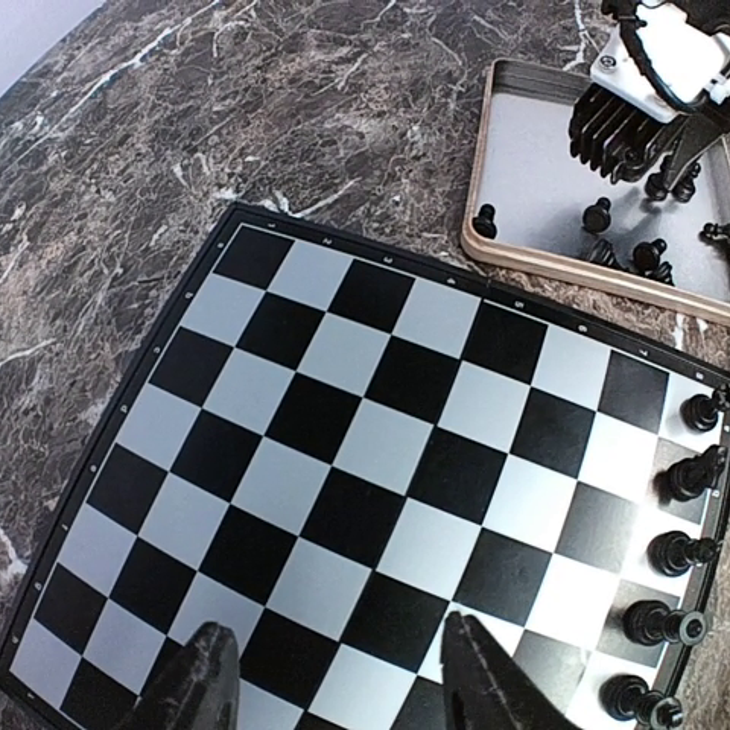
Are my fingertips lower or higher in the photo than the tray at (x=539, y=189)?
lower
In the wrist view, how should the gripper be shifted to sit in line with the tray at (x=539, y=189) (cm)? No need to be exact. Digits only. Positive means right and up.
12, 7
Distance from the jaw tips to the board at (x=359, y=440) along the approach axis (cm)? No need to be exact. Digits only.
12
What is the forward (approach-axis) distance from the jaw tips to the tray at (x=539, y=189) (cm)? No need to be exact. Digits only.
22
